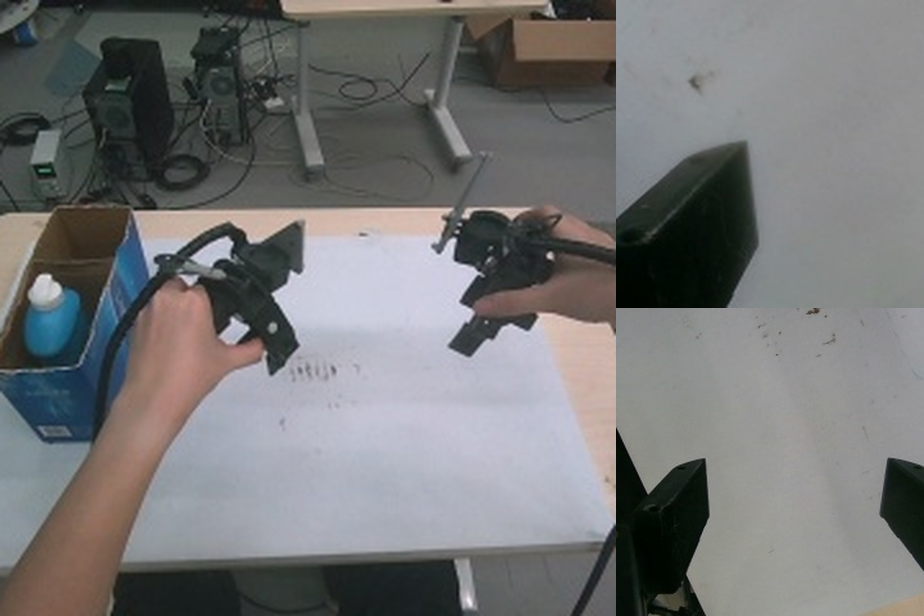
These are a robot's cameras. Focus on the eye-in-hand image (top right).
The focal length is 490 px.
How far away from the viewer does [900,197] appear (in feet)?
0.764

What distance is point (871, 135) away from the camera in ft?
0.752

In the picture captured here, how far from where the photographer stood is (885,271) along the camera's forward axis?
0.802 feet

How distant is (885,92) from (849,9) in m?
0.041

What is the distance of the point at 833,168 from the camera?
0.239 meters

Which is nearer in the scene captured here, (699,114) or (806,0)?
(806,0)

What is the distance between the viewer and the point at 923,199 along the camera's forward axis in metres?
0.230

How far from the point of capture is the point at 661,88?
25.2 centimetres

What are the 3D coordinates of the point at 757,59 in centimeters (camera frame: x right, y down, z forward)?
(-0.5, -4.4, 23.6)

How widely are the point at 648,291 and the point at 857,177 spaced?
17.4cm

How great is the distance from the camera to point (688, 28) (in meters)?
0.242

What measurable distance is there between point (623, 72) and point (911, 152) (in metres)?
0.143

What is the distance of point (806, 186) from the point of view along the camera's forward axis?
0.802 ft

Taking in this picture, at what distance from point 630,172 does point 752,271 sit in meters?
0.079

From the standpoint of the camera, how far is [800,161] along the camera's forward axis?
24.2 centimetres

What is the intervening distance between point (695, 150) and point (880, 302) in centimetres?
12.3

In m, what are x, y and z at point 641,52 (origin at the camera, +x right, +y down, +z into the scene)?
(-0.058, -0.048, 0.251)

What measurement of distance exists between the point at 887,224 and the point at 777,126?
0.239 feet

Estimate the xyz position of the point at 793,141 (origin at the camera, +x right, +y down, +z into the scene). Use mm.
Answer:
(12, -6, 241)
